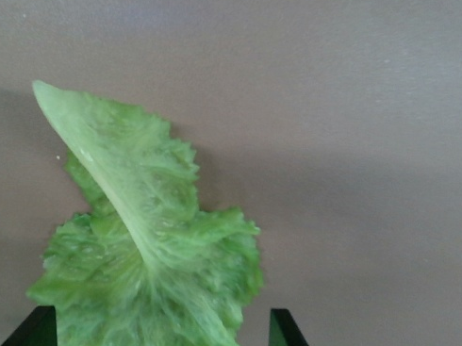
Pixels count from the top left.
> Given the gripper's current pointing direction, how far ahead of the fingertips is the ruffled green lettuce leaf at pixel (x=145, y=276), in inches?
The ruffled green lettuce leaf: 0.4 inches.
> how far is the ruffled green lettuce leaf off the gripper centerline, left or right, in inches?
It's 0.4 inches to the left.
